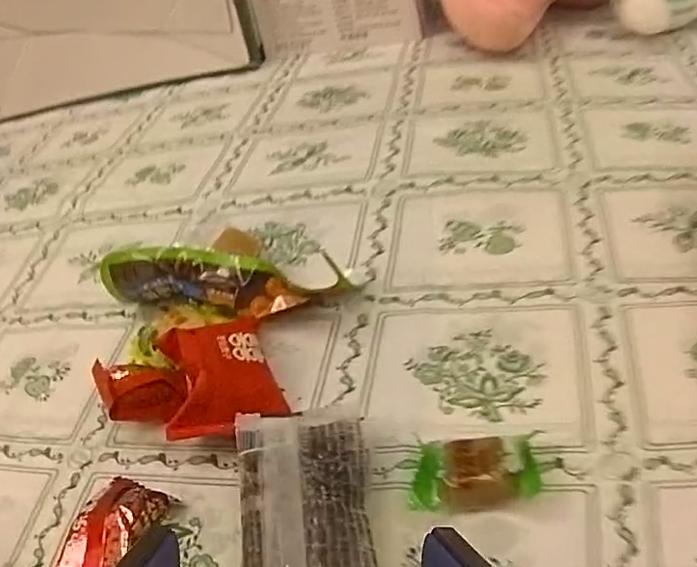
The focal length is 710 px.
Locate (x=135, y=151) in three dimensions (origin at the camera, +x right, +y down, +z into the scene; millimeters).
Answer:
(-147, -95, 487)

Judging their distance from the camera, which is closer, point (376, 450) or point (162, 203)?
point (376, 450)

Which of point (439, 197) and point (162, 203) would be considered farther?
point (162, 203)

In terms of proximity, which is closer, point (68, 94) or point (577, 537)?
point (577, 537)

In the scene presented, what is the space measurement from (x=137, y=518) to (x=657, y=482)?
6.77 inches

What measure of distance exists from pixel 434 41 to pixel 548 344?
1.152 ft

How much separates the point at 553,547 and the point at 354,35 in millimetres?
464

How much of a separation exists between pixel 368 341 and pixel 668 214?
0.520ft

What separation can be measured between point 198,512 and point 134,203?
238 millimetres

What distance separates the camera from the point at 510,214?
342mm

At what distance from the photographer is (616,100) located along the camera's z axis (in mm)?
414

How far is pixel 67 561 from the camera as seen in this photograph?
0.23m

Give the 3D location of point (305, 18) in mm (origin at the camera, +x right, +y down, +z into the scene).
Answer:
(-33, -218, 565)

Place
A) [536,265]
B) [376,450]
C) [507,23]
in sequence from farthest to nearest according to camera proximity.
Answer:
[507,23] → [536,265] → [376,450]

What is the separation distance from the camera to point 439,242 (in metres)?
0.34

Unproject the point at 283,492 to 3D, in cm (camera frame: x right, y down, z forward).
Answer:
(-1.9, 6.3, 21.2)

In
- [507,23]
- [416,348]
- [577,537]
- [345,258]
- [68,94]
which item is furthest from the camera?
[68,94]

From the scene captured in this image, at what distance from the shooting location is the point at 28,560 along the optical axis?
0.761ft

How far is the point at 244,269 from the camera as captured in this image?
304mm

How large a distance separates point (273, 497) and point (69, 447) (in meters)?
0.11

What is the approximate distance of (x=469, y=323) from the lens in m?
0.29

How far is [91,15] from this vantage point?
560mm

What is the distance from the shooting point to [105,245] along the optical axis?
0.40 meters
